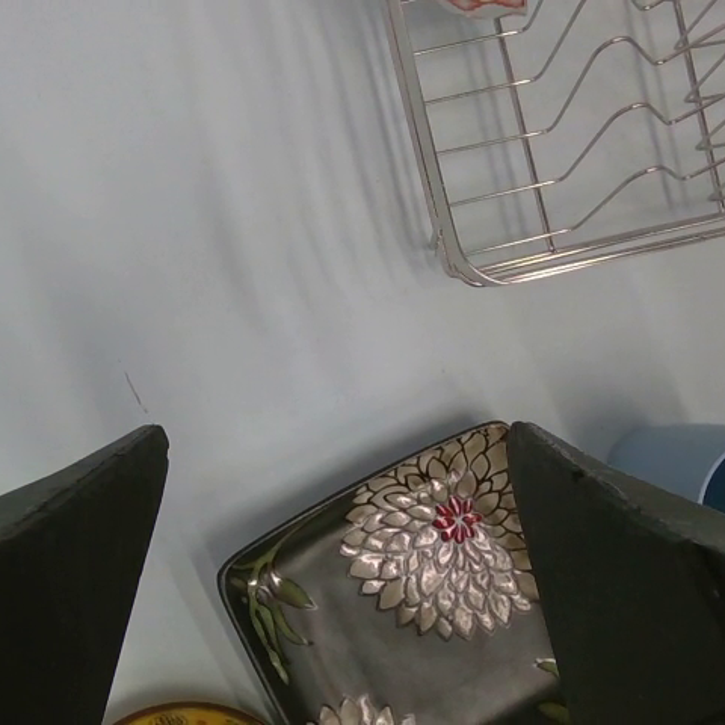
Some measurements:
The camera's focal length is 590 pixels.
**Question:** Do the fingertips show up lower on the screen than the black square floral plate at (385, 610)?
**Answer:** No.

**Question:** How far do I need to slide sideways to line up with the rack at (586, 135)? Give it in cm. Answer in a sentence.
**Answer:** Measured sideways from the fingers, the position of the rack at (586, 135) is 15 cm right.

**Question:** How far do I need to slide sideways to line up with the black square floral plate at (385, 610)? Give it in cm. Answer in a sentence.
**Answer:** Measured sideways from the fingers, the position of the black square floral plate at (385, 610) is 3 cm right.

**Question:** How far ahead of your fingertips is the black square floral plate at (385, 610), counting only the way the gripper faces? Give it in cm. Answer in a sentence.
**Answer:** The fingertips would draw even with the black square floral plate at (385, 610) after a forward move of 3 cm.

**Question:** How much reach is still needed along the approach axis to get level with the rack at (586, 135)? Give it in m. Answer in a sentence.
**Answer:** The rack at (586, 135) lies ahead of the gripper tips, along the gripper axis, by 0.26 m.

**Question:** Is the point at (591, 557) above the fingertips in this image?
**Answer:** No.

